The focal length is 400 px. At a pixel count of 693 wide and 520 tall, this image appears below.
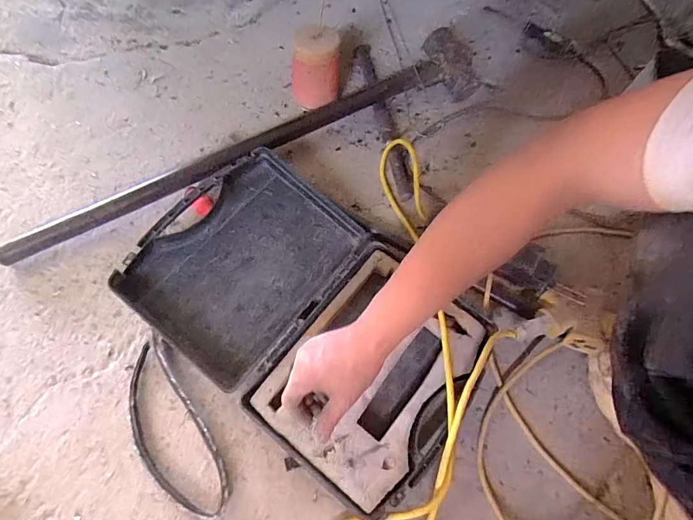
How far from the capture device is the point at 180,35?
82.9 centimetres

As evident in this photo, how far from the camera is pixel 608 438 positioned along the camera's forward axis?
555 mm

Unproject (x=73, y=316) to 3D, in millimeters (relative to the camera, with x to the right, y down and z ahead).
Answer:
(-391, 80, 556)

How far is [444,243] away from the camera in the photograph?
35.2cm

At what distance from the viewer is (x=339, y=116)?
738 mm

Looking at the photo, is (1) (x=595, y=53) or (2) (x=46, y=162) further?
(1) (x=595, y=53)

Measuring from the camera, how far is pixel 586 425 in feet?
1.843

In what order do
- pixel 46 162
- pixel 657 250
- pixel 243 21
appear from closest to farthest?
pixel 657 250
pixel 46 162
pixel 243 21

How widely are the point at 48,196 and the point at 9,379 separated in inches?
11.55

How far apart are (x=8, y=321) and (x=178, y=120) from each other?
16.78 inches

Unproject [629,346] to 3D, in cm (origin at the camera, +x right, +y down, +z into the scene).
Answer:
(21.4, 6.5, 31.7)

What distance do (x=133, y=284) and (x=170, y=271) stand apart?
0.158 ft

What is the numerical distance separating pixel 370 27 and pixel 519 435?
82.6 centimetres

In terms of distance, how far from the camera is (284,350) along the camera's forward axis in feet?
1.707

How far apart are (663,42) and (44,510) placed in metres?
1.331

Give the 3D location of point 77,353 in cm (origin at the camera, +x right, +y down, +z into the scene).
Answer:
(-36.9, 12.7, 53.5)

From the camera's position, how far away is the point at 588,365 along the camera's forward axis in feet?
1.860

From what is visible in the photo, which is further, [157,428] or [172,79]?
[172,79]

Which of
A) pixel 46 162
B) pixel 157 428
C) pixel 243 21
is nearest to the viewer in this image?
pixel 157 428

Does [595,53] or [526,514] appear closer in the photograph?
[526,514]

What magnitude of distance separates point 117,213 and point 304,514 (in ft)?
1.647

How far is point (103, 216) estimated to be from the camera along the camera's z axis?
0.600 m

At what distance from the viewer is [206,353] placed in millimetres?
528
